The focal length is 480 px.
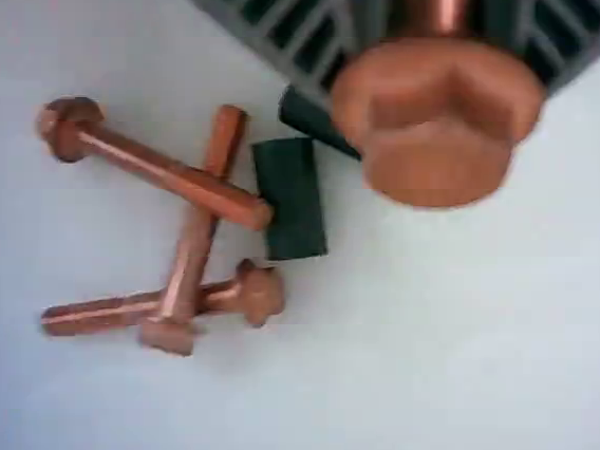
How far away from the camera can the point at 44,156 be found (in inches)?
10.95

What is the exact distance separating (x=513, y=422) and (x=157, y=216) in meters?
0.262

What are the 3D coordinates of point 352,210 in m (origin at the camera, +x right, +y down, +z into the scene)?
(0.033, -0.009, 0.300)

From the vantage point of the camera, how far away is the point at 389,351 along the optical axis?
30.5 centimetres

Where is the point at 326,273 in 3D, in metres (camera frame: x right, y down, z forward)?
(0.017, 0.030, 0.299)

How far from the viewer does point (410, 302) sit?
30.6cm

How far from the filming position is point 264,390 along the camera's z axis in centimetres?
29.6

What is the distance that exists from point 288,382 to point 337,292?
63 millimetres

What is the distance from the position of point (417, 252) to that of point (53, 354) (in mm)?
227

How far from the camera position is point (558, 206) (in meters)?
0.316

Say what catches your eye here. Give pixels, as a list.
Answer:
- held bolt (432, 128)

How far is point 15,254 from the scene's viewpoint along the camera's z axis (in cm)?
27.8

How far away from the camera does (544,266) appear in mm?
316

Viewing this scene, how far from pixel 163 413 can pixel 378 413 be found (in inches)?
5.19

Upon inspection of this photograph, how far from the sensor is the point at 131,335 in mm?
286
